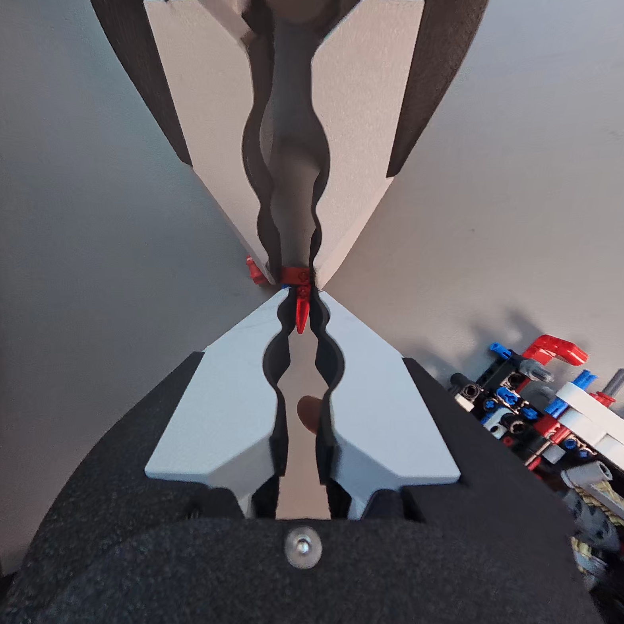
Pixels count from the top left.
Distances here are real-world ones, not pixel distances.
The estimated distance from pixel x=448, y=212 to pixel x=293, y=219 is 7.5 centimetres.
The image puts pixel x=109, y=220 at a depth of 16.4 centimetres.
distance from pixel x=354, y=339 to pixel x=393, y=340 is roughly 7.2 centimetres
Relative to the camera, pixel x=440, y=71 sits at a depth of 8.3 centimetres.
